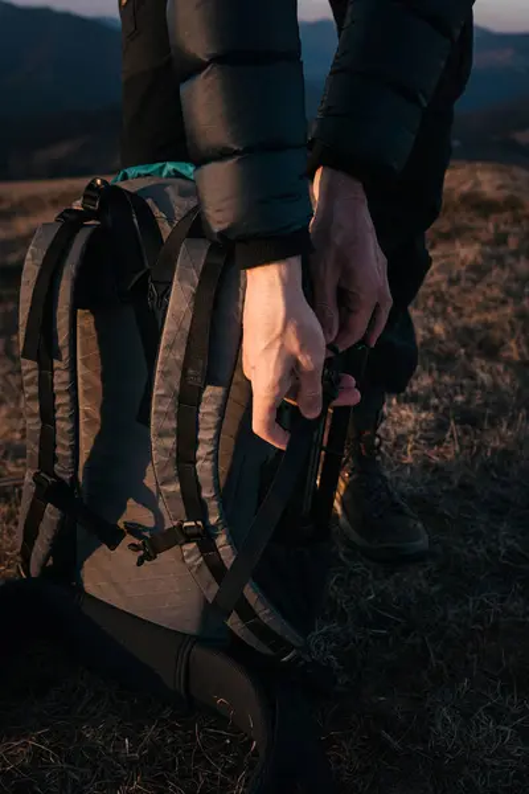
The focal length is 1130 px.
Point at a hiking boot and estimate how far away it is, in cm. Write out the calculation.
Position in the image: (374, 495)
Endpoints: (355, 409), (390, 563)
Size in the image = √((390 − 355)² + (563 − 409)²) = 158 px
Physical size ≈ 21.8 cm
Distance from the camera = focal length × physical size / size in the image = 1130 × 21.8 / 158 = 155.9 cm
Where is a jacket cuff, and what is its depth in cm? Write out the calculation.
Position in the image: (348, 166)
Endpoints: (308, 154), (394, 179)
Size in the image = √((394 − 308)² + (179 − 154)²) = 90 px
Physical size ≈ 8.6 cm
Distance from the camera = focal length × physical size / size in the image = 1130 × 8.6 / 90 = 108.0 cm
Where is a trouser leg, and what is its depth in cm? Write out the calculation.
Position in the image: (413, 221)
Endpoints: (381, 388), (468, 20)
Size in the image = √((468 − 381)² + (388 − 20)²) = 378 px
Physical size ≈ 46.1 cm
Distance from the camera = focal length × physical size / size in the image = 1130 × 46.1 / 378 = 137.8 cm
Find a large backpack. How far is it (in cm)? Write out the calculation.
Position in the image: (167, 437)
Endpoints: (87, 188), (283, 776)
Size in the image = √((283 − 87)² + (776 − 188)²) = 620 px
Physical size ≈ 65.5 cm
Distance from the camera = focal length × physical size / size in the image = 1130 × 65.5 / 620 = 119.4 cm
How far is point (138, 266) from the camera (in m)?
1.18
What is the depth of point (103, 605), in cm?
124.0
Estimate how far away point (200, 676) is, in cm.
119.6
